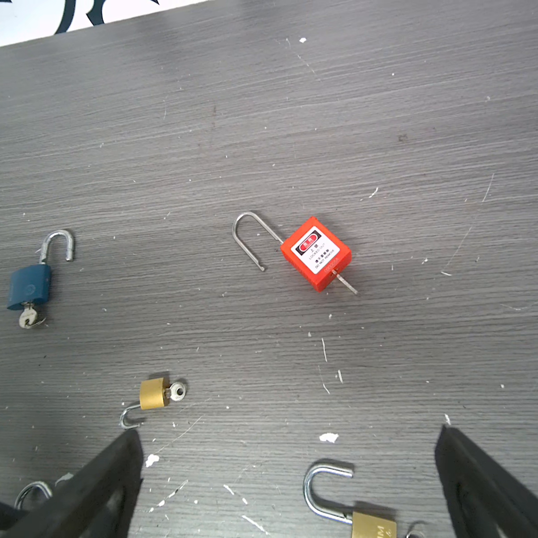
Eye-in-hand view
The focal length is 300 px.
False or true: from the camera, it is false that the red box-shaped padlock seen at 316,253 is left of the blue padlock seen at 29,286?
true
Shove the blue padlock seen at 29,286 toward the smaller brass padlock seen at 154,393: does it go left or right in this picture?
right
Going straight to the smaller brass padlock seen at 154,393 from the red box-shaped padlock seen at 316,253, does the wrist move toward the image's right or left side?
left
In OpenGL-style texture coordinates with v = 0 at the bottom of the image, which has the smaller v, the smaller brass padlock seen at 154,393 or the blue padlock seen at 29,286?
the smaller brass padlock
